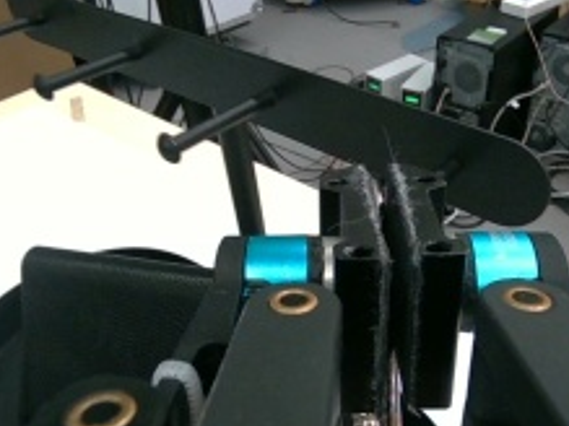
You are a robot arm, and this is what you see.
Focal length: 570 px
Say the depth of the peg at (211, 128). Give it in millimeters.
169mm
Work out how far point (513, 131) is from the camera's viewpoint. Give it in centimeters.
152.9cm
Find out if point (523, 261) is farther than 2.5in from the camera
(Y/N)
Y
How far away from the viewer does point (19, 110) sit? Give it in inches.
24.5in
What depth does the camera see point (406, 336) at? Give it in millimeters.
89mm
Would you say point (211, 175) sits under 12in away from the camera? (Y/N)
N
